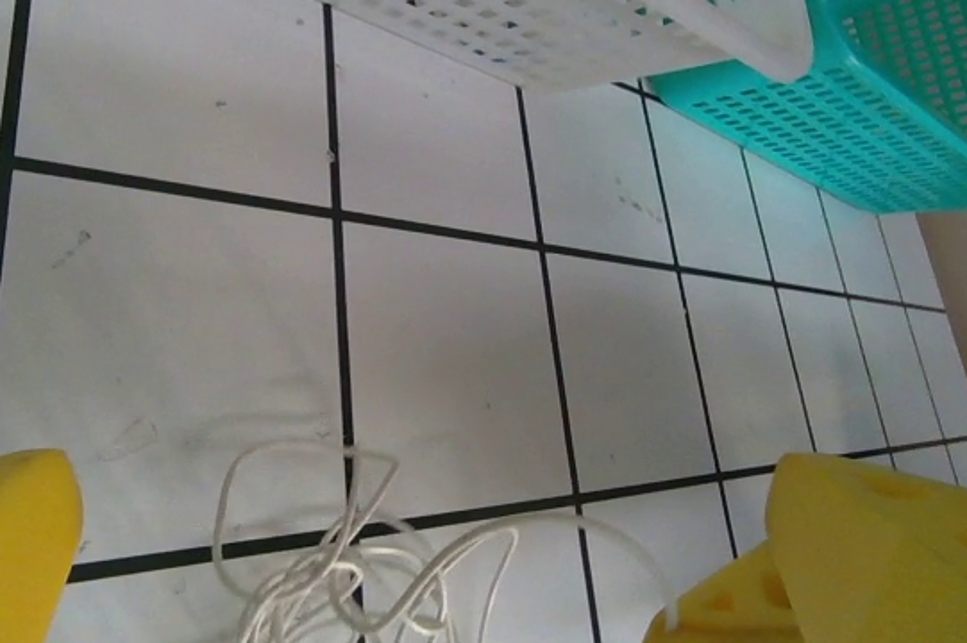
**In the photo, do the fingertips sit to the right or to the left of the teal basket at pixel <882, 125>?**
left

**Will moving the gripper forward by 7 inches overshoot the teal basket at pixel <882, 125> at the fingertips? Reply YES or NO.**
NO

